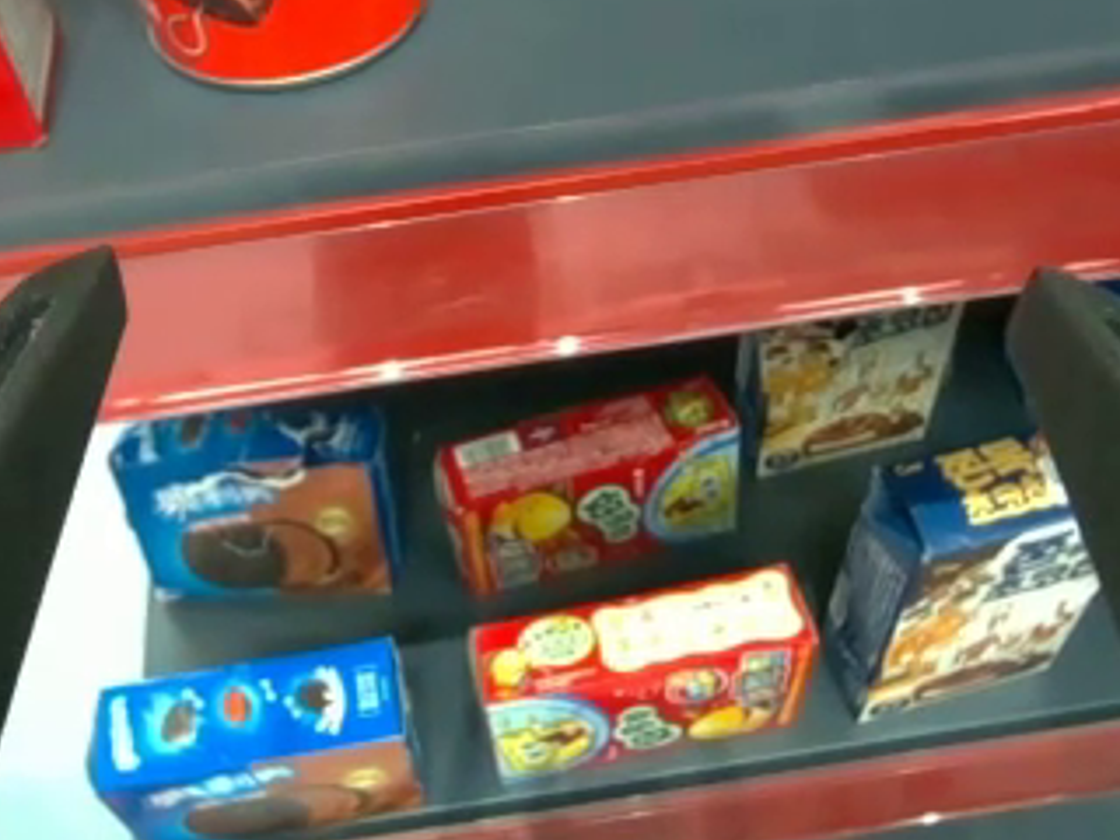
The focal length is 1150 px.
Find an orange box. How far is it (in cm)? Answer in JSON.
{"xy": [628, 677], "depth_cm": 49.4}
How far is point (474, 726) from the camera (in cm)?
55.8
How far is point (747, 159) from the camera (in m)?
0.23
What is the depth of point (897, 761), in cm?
54.6
